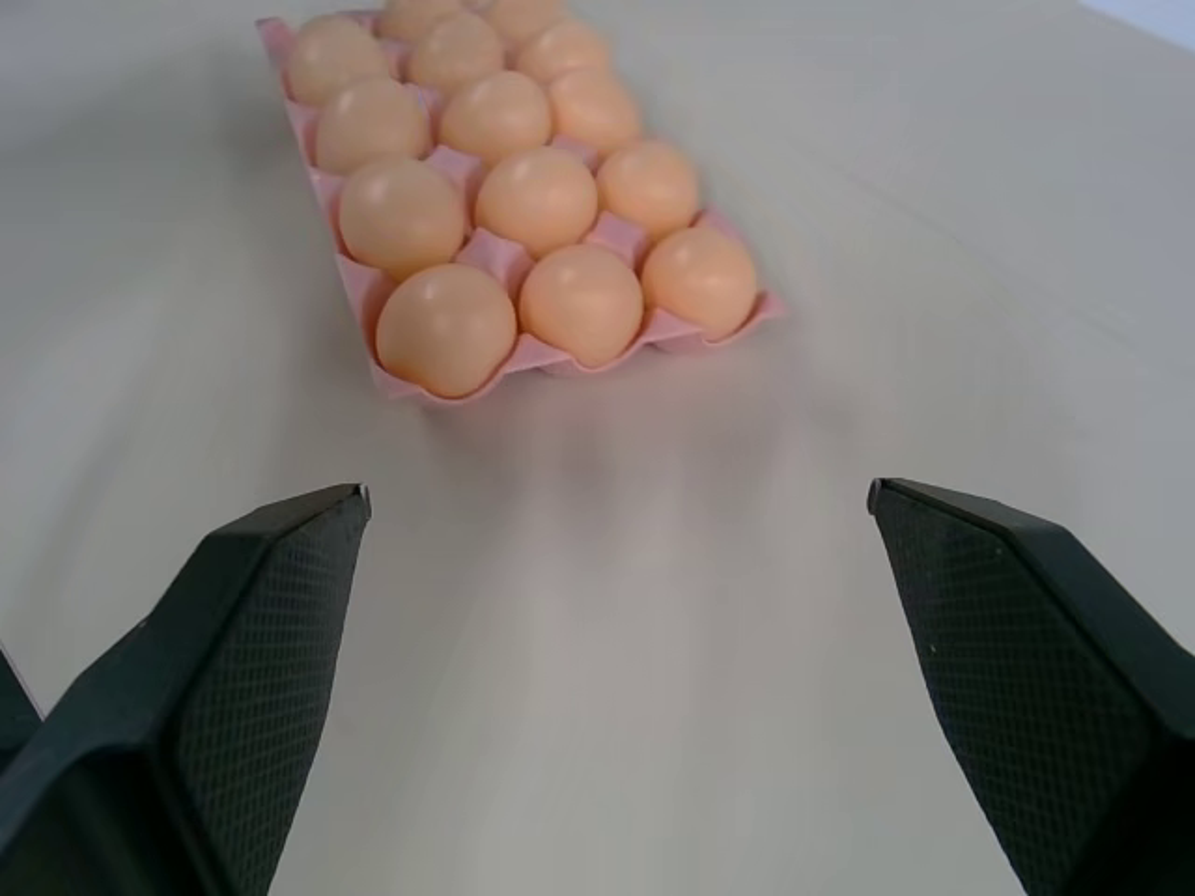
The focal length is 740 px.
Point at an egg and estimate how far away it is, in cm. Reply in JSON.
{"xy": [445, 335], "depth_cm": 20.0}
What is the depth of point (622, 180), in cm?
24.6
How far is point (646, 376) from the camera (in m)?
0.255
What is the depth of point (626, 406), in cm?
24.6
